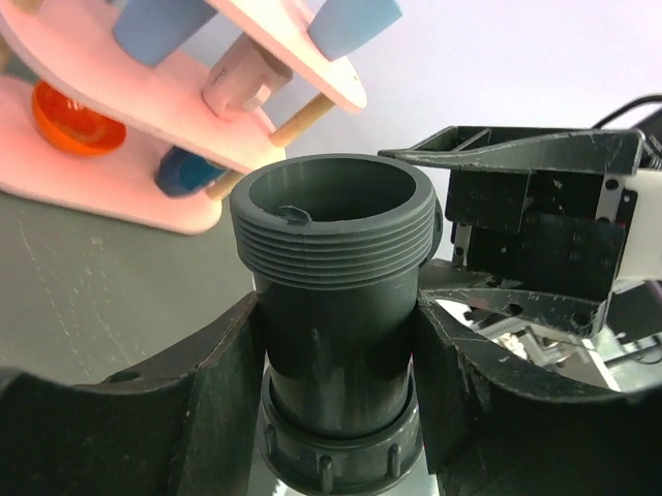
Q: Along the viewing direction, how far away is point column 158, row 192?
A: About 64.7 centimeters.
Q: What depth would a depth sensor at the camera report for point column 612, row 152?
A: About 19.2 centimeters.
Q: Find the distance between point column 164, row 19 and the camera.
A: About 44.8 centimeters.
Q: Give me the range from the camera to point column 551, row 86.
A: About 66.8 centimeters.
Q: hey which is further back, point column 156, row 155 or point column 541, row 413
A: Point column 156, row 155.
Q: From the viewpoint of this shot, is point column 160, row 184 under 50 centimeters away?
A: No.
